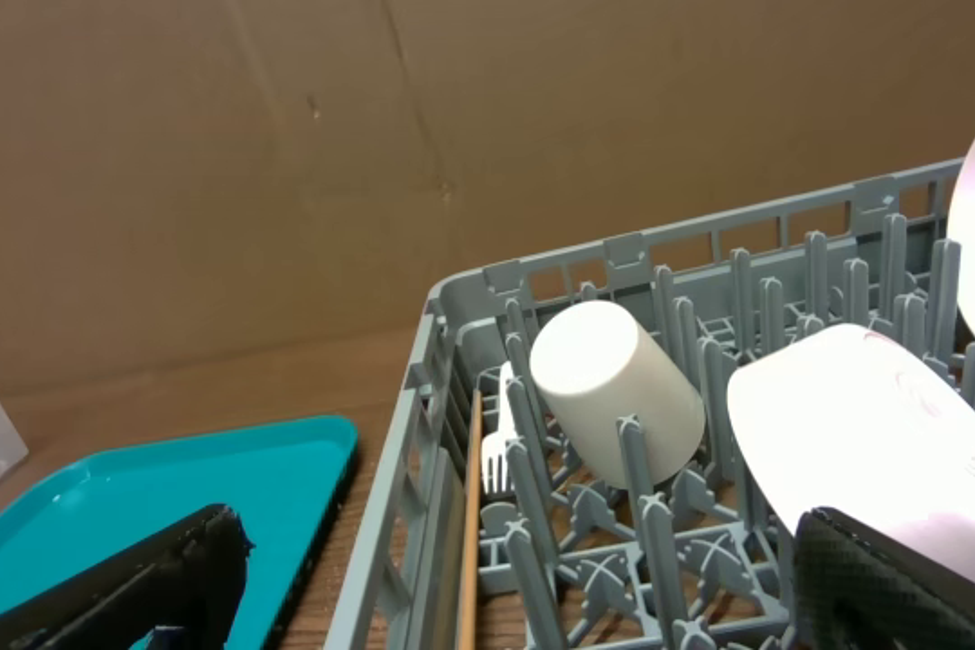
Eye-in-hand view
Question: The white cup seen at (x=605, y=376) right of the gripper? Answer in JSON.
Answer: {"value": true}

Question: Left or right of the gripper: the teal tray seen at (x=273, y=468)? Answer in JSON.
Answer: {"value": "left"}

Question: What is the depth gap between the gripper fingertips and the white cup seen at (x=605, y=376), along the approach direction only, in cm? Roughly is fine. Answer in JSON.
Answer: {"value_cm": 17}

